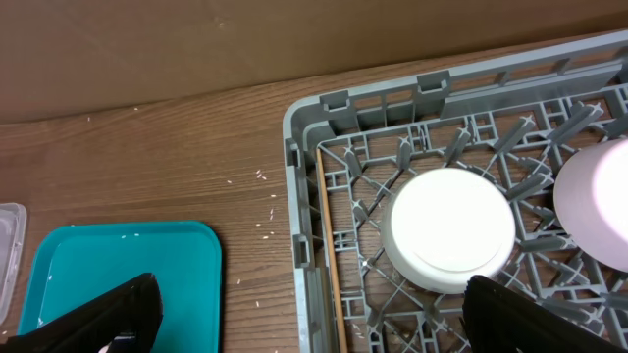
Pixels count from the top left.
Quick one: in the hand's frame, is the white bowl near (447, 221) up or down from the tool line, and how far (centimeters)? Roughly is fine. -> 7 centimeters down
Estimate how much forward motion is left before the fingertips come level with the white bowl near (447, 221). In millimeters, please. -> 153 millimeters
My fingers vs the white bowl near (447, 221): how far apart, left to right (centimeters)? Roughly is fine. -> 11 centimeters to the right
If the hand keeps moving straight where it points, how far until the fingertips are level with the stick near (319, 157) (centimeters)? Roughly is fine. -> 29 centimeters
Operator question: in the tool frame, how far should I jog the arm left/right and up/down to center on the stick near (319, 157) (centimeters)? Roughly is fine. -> 1 centimeter to the right; 7 centimeters down
